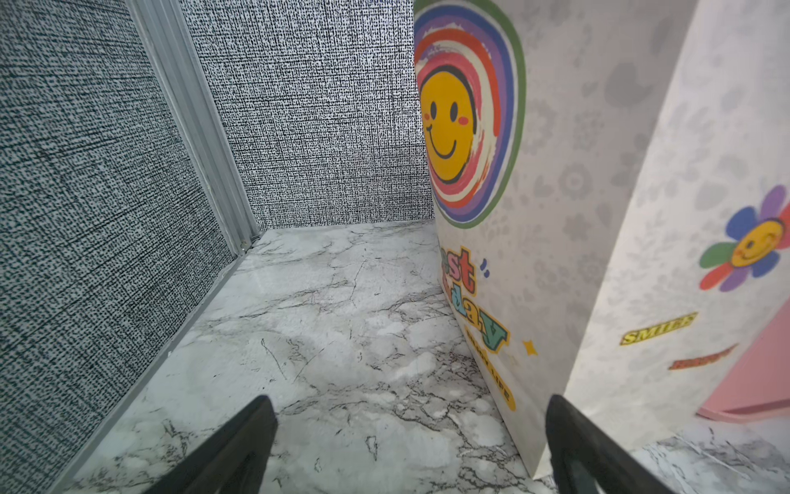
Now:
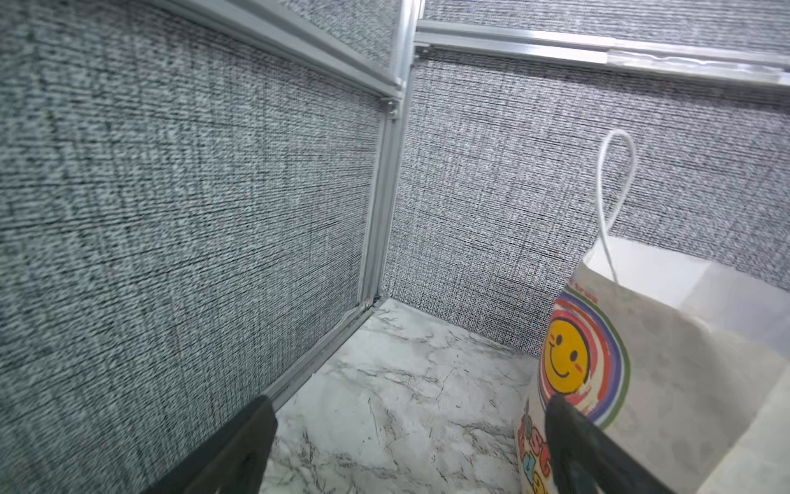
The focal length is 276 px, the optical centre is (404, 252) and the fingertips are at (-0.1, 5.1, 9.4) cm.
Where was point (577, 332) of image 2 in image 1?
[448, 74]
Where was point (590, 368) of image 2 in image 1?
[476, 105]
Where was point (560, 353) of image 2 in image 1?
[440, 125]
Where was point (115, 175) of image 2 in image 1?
out of view
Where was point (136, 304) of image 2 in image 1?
out of view
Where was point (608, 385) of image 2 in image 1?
[501, 103]
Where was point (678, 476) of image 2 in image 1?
[625, 128]
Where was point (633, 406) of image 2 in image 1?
[538, 96]
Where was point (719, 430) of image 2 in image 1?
out of view
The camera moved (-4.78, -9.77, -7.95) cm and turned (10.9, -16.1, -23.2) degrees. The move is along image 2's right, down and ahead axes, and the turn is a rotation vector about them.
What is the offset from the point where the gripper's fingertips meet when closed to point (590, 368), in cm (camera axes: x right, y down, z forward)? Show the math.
Same point in image 1: (476, 105)
Lens distortion: small, but non-square pixels can throw off triangulation
Depth by eye ≈ 20.6 cm
Right of the camera ≈ 13.9 cm
Down from the camera ≈ 8.1 cm
From the fingertips = (right, down, depth) − fingertips = (13.9, 8.1, 20.6) − (-0.1, 5.1, 9.4) = (14.0, 3.0, 11.2) cm
If I closed now, would that point be between the fingertips? no
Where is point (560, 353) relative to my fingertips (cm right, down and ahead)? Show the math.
Same point in image 1: (440, 125)
Lens distortion: small, but non-square pixels can throw off triangulation
Depth by eye ≈ 23.8 cm
Right of the camera ≈ 13.4 cm
Down from the camera ≈ 8.1 cm
From the fingertips = (right, down, depth) − fingertips = (13.4, 8.1, 23.8) − (-0.1, 5.1, 9.4) = (13.5, 3.0, 14.4) cm
If I closed now, would that point be between the fingertips? no
